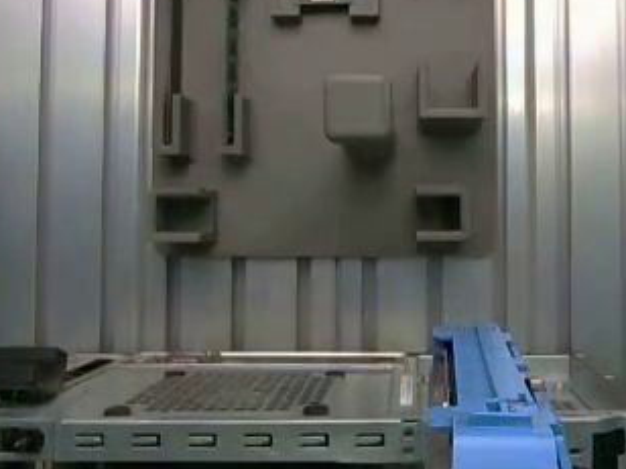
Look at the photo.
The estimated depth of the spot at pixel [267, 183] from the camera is 49cm.
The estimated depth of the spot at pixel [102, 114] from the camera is 52cm.
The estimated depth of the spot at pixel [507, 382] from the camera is 18cm.
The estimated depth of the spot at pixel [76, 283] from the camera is 52cm.
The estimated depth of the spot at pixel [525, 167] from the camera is 48cm.
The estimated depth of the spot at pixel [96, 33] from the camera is 52cm.
